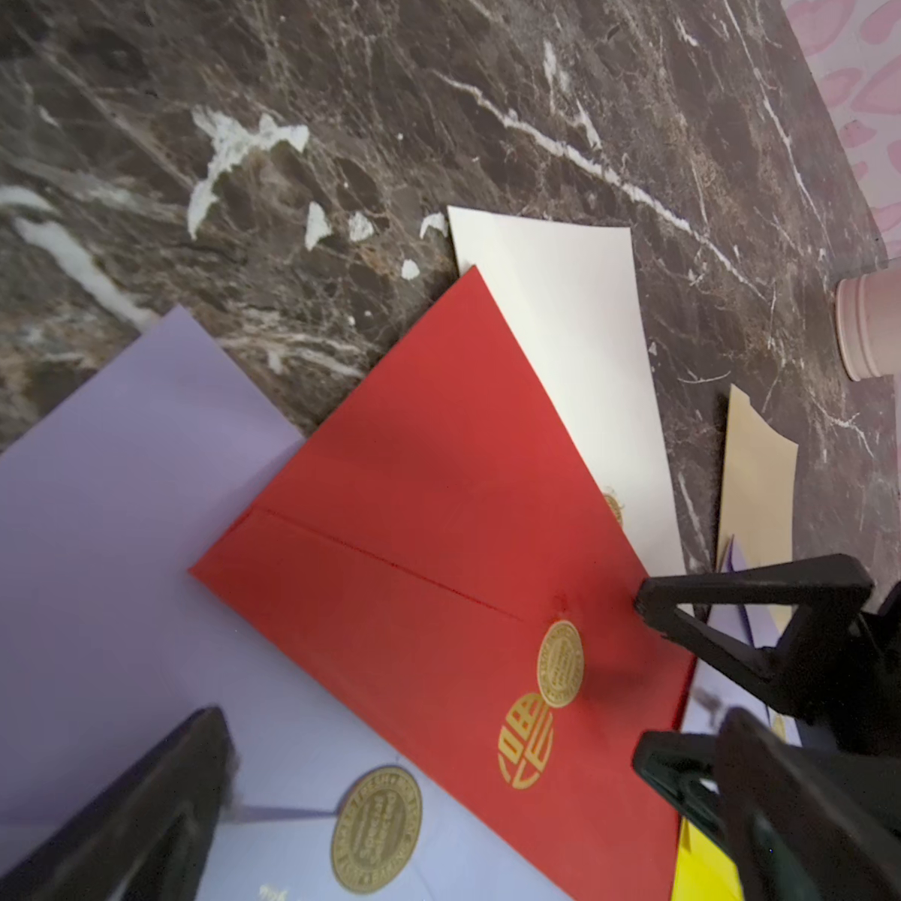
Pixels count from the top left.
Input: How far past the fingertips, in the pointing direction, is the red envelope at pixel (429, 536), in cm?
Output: Approx. 5.4 centimeters.
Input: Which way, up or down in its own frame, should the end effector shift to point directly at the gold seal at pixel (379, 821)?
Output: Down.
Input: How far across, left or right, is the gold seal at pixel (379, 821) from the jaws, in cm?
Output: Left: 2.3 centimeters.
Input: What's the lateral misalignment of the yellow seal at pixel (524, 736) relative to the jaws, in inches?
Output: Right: 0.7 inches.
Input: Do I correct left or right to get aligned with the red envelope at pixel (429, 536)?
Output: Left.
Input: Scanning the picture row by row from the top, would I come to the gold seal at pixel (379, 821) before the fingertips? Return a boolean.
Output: False.
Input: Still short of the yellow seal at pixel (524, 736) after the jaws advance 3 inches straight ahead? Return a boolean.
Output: False
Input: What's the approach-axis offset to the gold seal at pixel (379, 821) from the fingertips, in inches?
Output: Approx. 0.5 inches.
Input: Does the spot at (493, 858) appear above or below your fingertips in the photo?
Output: Below.
